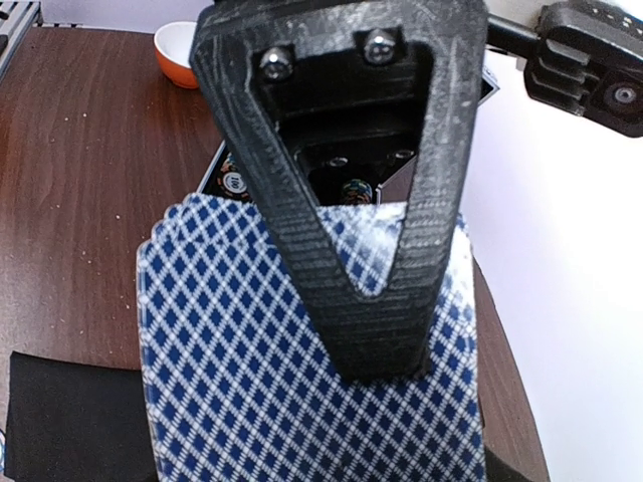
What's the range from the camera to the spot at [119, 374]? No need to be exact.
About 21 cm
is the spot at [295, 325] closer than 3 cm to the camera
Nope
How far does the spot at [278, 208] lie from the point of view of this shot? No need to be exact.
About 7 cm
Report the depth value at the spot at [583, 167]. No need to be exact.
About 41 cm
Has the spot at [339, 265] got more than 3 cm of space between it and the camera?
Yep
